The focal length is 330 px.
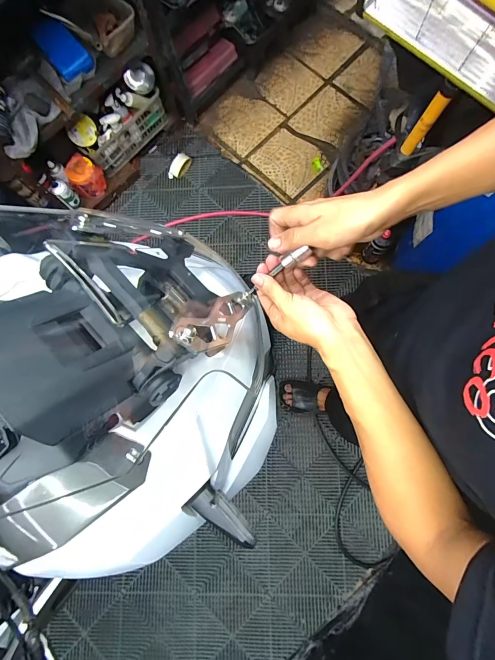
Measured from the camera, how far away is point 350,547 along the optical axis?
1.216 metres

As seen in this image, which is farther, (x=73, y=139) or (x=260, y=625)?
(x=73, y=139)

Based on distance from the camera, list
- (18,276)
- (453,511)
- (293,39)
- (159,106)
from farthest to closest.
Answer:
(293,39), (159,106), (18,276), (453,511)

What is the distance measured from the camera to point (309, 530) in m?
1.244

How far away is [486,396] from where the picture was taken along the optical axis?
21.0cm

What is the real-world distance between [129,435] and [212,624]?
124.0 centimetres

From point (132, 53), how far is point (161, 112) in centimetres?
23.7

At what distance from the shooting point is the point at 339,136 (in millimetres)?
1522

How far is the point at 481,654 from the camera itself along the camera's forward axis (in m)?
0.204

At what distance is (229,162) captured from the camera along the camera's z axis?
1.521m

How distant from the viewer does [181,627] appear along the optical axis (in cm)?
118.9

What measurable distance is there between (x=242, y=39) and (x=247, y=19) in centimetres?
7.0

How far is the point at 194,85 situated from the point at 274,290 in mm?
1519

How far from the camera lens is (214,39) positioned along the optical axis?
4.562ft

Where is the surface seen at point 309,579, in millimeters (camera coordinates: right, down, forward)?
(230, 931, 1212)

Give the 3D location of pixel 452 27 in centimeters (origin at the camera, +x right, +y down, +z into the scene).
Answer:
(29.4, -43.4, 46.6)

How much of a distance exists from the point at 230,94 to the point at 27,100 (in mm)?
892

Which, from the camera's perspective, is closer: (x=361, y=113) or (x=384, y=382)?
(x=384, y=382)

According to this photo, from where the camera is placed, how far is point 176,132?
151.5 cm

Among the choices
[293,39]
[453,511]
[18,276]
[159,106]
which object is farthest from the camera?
[293,39]

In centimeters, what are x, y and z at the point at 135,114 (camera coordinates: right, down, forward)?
(-46.5, -89.7, 135.2)

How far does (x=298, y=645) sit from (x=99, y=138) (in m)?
2.064
